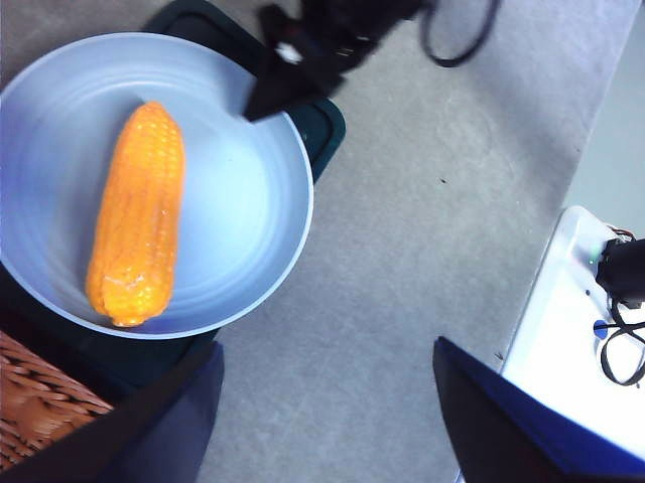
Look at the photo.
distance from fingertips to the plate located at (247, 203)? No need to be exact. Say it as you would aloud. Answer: Two hundred thirty-five millimetres
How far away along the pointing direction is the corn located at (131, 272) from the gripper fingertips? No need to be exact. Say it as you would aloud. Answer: One hundred twenty-six millimetres
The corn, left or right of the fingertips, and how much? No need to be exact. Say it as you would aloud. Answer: Left by one hundred ten millimetres
